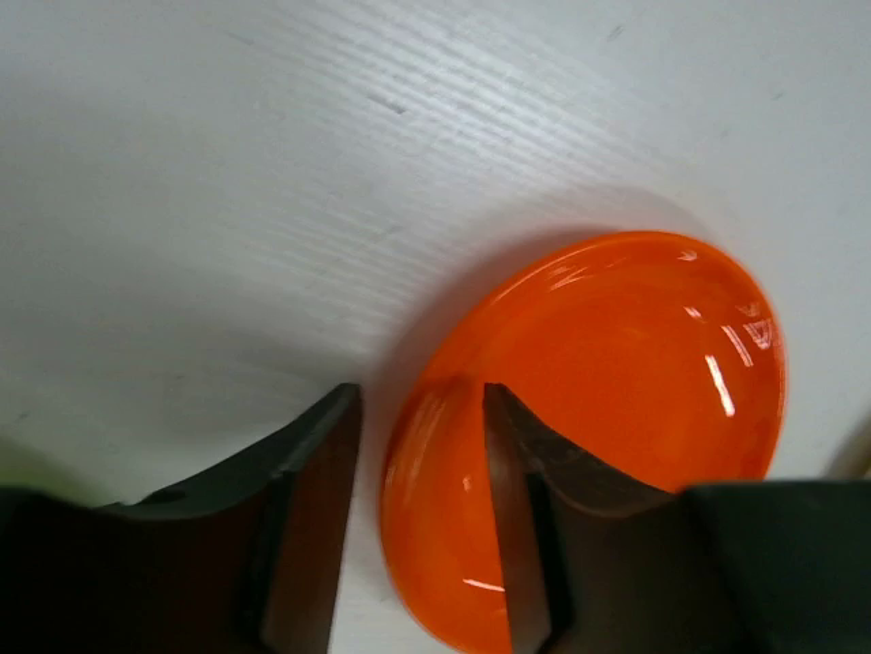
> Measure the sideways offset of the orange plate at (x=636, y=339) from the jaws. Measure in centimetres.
right: 7.0
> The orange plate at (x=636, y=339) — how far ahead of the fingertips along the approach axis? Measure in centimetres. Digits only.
2.5
